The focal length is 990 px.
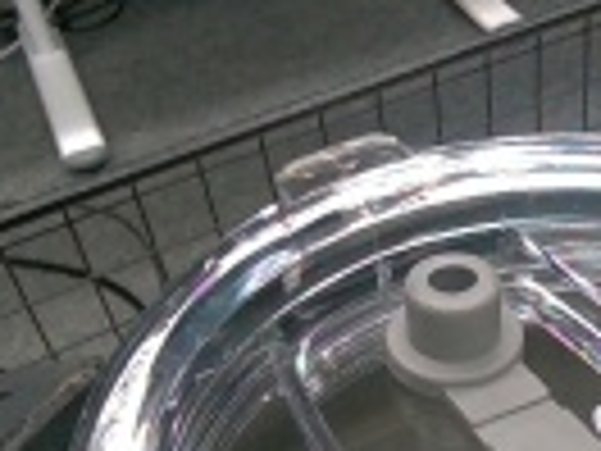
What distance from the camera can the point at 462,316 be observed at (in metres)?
0.103

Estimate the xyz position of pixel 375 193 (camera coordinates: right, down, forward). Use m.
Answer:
(0.010, -0.004, 0.130)

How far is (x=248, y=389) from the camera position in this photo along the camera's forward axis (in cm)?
11.1

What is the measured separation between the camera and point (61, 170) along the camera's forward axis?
159.0 cm

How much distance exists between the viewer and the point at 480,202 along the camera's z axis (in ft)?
0.436

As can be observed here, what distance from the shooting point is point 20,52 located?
1881mm

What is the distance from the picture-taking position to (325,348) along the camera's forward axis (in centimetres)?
11.9

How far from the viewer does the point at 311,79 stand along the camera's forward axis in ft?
5.558

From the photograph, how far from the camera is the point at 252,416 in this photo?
0.110 m

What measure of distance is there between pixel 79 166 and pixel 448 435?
1.531 meters

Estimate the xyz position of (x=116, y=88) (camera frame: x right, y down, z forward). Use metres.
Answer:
(-0.291, -0.219, 1.764)

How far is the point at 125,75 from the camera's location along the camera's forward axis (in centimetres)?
179.5

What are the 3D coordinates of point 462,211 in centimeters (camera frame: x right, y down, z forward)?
(2.2, -0.2, 13.2)
